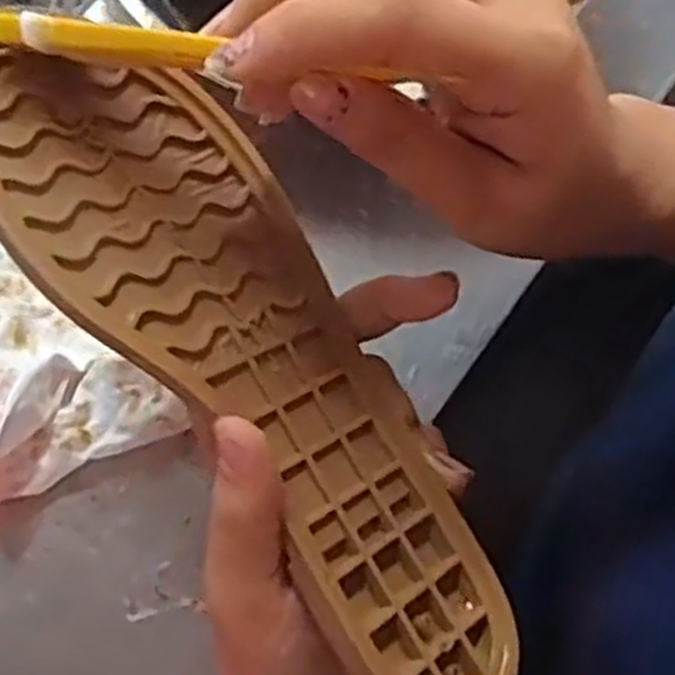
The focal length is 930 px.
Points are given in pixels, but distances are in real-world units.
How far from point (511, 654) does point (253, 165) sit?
16.6 cm

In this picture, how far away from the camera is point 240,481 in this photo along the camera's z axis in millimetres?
240

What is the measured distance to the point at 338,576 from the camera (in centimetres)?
25.6

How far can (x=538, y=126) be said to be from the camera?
23.8 centimetres

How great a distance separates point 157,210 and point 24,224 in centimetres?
4.2

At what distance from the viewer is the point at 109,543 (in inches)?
14.37

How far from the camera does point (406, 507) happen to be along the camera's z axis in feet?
0.929

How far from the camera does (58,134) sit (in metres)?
0.264

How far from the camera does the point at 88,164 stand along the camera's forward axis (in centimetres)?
26.6

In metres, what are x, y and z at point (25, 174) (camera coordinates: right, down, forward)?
(-0.088, -0.045, 0.253)

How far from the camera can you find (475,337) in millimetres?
399

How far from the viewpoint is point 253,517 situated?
0.242 metres

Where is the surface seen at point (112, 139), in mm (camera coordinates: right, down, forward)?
(-69, -60, 277)

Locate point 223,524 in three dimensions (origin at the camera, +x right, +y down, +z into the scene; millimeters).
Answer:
(-31, 49, 241)
